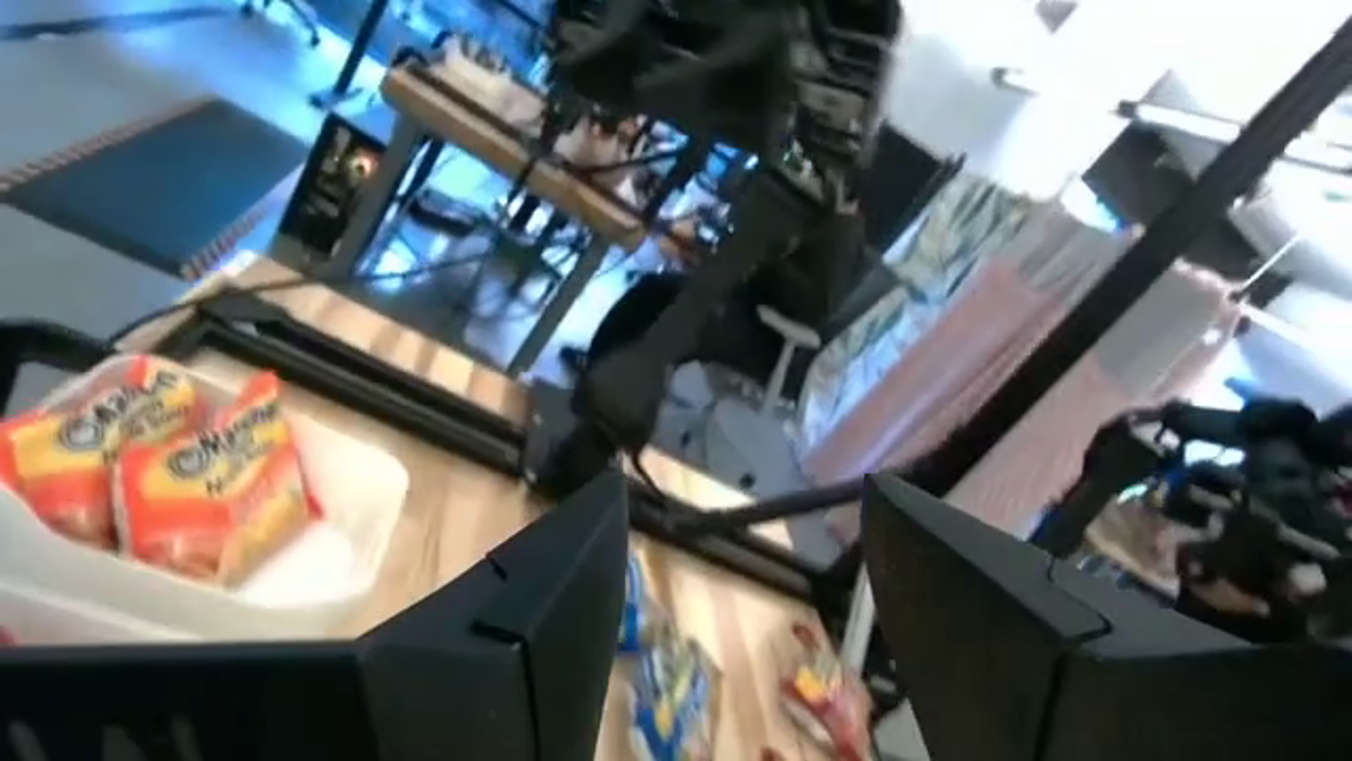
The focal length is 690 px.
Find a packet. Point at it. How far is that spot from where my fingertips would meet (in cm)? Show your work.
Where the fingertips would meet: at (746, 506), depth ≈ 11.0 cm
Packet: at (214, 506), depth ≈ 38.7 cm
Forward = object depth − fingertip depth = 38.7 − 11.0 = 27.7 cm
Right of the fingertips ≈ -27.8 cm
Down from the fingertips ≈ 4.9 cm
Distance = √(forward² + right² + down²) = √(27.7² + (-27.8)² + 4.9²) = 39.5 cm
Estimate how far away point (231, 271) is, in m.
0.657
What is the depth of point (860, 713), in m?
0.691
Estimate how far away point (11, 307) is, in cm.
140.0
